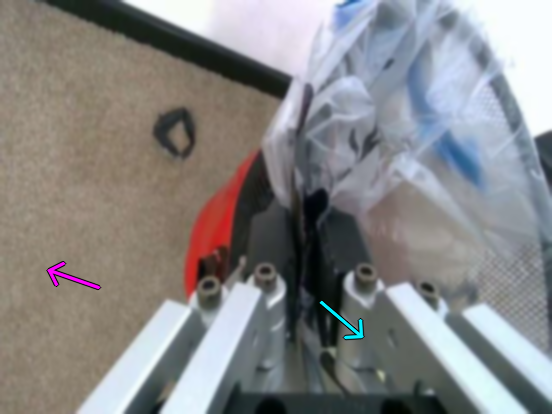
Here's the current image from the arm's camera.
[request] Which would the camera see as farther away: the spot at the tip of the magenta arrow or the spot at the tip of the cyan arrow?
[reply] The spot at the tip of the magenta arrow.
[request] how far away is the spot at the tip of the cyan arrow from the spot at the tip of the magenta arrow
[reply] Around 16.2in.
